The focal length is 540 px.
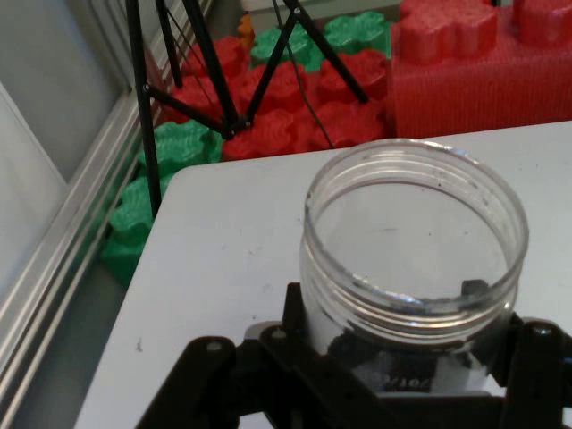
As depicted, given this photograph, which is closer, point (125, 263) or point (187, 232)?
point (187, 232)

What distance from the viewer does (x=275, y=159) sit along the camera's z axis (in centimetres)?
76.1

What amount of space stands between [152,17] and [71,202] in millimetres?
543

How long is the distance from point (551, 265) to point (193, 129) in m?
0.64

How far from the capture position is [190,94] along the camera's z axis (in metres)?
1.06

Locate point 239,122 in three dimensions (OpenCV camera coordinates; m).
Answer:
(-0.078, -0.156, 0.915)

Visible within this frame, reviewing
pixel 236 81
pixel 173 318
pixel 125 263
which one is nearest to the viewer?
pixel 173 318

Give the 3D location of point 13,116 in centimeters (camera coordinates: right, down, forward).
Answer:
(-38.9, -14.1, 78.0)

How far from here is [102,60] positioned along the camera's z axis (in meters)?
1.02

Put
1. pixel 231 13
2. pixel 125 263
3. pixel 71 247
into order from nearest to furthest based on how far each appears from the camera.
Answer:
pixel 71 247 < pixel 125 263 < pixel 231 13

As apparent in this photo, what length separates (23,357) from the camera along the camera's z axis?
0.64 meters

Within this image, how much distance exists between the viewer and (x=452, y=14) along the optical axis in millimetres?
717

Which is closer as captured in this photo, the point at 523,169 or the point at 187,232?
the point at 523,169

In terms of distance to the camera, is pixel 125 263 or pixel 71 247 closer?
pixel 71 247

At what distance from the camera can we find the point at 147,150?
76.3 centimetres

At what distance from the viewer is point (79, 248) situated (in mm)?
770

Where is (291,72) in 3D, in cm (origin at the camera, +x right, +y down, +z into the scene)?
(1.1, -27.2, 103.7)

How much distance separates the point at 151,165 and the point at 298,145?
251 mm

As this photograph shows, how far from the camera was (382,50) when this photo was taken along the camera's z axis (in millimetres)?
1071

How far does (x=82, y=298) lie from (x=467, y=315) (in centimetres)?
87.5

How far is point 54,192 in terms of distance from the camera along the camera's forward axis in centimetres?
84.7

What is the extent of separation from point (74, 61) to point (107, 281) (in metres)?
0.39

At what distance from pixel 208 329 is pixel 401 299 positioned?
46.1cm
